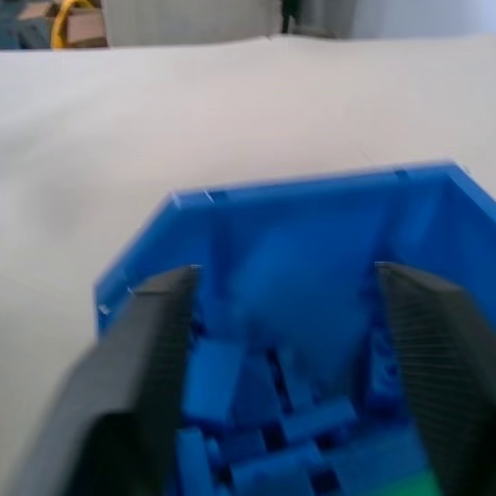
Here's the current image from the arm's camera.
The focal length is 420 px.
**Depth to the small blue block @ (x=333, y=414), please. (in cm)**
17.6

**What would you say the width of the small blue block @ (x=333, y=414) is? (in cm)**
1.1

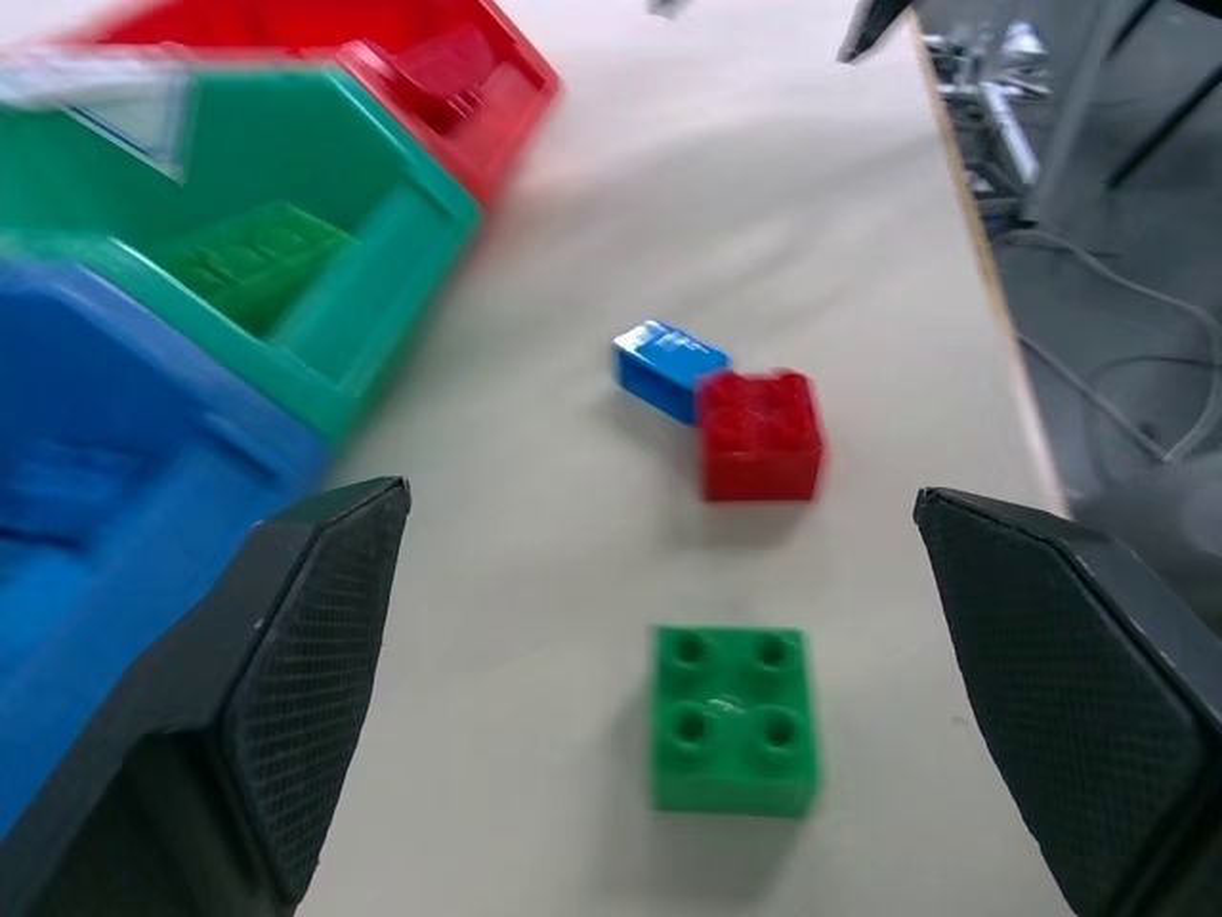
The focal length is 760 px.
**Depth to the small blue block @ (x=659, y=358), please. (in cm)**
23.2

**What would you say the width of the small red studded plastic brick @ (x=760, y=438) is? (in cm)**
3.2

